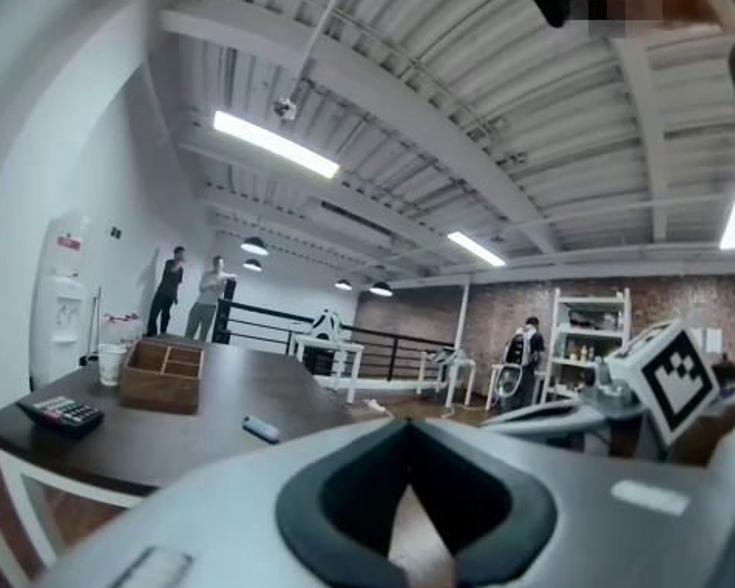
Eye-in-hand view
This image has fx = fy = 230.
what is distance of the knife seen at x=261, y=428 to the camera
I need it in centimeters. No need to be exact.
44 cm
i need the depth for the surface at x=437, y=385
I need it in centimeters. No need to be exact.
409 cm
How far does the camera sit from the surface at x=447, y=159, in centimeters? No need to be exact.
189 cm
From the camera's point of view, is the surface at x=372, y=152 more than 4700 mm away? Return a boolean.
False
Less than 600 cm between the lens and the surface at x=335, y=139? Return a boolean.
True
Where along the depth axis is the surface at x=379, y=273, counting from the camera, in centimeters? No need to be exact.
563 cm
